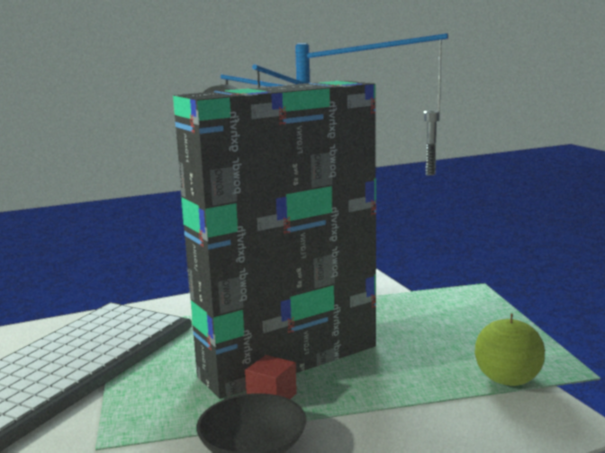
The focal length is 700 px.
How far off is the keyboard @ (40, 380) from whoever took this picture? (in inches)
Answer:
28.3 inches.
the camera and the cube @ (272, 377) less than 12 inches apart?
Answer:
No.
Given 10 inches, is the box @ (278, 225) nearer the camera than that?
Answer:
No.
